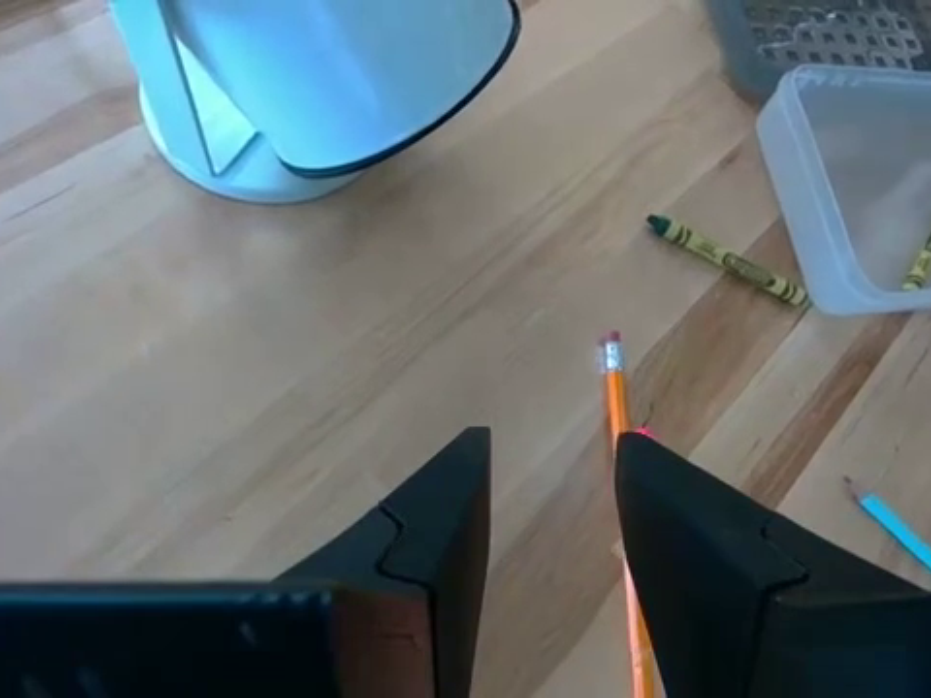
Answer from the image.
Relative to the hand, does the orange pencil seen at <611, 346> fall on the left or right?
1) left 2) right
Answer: 2) right
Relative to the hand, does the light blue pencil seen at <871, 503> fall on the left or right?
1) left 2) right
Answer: 2) right
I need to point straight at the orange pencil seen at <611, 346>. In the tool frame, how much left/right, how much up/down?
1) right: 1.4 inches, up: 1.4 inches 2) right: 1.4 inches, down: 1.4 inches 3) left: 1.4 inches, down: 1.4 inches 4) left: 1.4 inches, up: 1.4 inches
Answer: 2) right: 1.4 inches, down: 1.4 inches
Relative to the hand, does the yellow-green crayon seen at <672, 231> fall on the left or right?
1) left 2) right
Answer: 2) right
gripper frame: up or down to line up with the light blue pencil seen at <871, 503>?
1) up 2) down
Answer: 2) down
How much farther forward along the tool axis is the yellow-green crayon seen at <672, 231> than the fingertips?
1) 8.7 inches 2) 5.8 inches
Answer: 1) 8.7 inches
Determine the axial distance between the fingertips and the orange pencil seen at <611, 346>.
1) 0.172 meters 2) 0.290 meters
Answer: 1) 0.172 meters
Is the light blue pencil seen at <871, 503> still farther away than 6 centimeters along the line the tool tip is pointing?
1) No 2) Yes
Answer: 2) Yes
